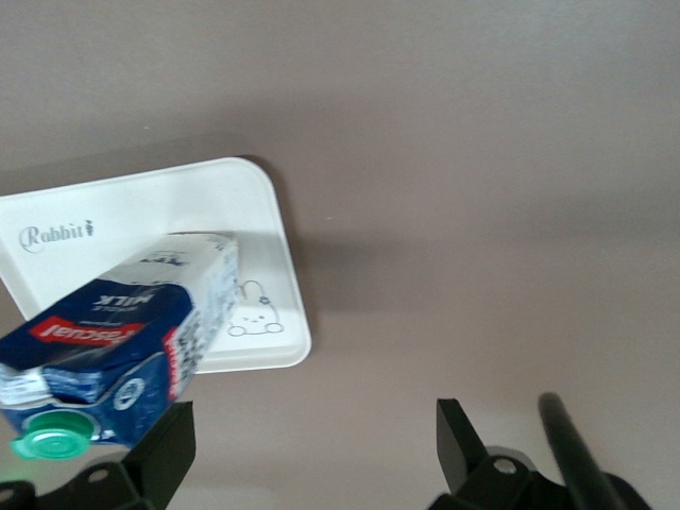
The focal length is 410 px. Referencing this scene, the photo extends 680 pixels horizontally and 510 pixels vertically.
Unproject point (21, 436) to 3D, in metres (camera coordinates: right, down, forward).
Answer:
(-0.159, 0.089, 0.202)

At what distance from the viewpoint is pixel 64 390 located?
19.5 cm

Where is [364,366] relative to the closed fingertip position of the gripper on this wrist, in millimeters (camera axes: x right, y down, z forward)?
(34, 55, 266)

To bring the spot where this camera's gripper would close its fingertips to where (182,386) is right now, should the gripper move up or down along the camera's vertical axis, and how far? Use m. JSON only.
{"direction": "down", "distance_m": 0.025}

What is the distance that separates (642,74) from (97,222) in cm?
46.8

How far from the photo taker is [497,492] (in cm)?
9.4

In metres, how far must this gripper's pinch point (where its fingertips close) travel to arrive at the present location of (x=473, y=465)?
0.07

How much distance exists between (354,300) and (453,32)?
239mm

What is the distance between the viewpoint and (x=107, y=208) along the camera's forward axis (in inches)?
14.95

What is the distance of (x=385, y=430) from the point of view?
46.6 centimetres

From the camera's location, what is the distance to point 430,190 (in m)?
0.34

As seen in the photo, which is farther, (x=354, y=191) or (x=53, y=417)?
(x=354, y=191)

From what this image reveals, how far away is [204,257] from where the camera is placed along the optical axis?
325mm

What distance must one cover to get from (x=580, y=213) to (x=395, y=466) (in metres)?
0.35

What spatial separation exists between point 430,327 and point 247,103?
263mm

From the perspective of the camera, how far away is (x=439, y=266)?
1.224ft

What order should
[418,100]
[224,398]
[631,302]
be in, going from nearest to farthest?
[418,100], [631,302], [224,398]

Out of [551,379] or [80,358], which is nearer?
[80,358]

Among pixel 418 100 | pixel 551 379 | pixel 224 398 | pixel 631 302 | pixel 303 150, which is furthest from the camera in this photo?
pixel 224 398

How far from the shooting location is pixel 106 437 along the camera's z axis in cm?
20.4

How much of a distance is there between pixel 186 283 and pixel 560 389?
1.229ft

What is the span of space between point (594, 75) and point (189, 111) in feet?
1.02

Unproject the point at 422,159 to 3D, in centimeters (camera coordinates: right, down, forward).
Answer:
(6.5, -7.9, 33.5)

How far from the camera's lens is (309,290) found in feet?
1.31

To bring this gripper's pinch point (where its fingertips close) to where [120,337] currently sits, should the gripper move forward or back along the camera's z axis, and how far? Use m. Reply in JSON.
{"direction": "forward", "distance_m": 0.056}

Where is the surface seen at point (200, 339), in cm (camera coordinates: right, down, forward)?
(-10.2, 5.9, 29.3)

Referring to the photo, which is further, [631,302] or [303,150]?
[631,302]
